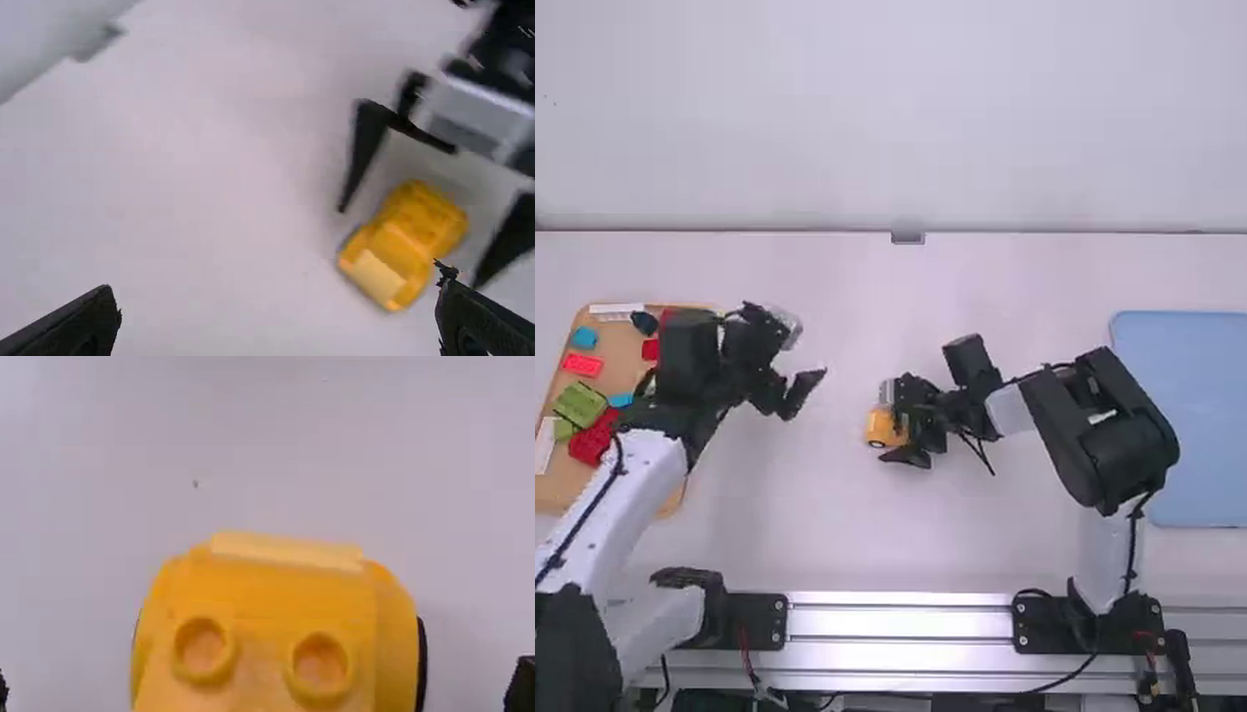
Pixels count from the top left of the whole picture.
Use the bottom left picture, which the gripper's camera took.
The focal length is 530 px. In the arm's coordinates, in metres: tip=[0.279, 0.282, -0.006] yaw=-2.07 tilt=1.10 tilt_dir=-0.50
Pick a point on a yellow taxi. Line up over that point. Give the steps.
Yellow taxi: pixel (263, 631)
Where the gripper would land: (259, 690)
Offset right in the image ~ 0.000 m
Offset up in the image ~ 0.004 m
Image right, in the arm's axes = (cos(yaw), sin(yaw)) = (cos(-2.07), sin(-2.07)) = (-0.479, -0.878)
Image up, in the arm's axes = (-sin(yaw), cos(yaw)) = (0.878, -0.479)
Move = offset right * image right + offset up * image up = 0.000 * (-0.479, -0.878) + 0.004 * (0.878, -0.479) = (0.004, -0.002) m
New position = tip + move = (0.279, 0.282) + (0.004, -0.002) = (0.283, 0.280) m
Length of the move = sqrt(0.004**2 + (-0.002)**2) = 0.004 m
Already lined up (within 0.02 m)? 0.004 < 0.02, so yes
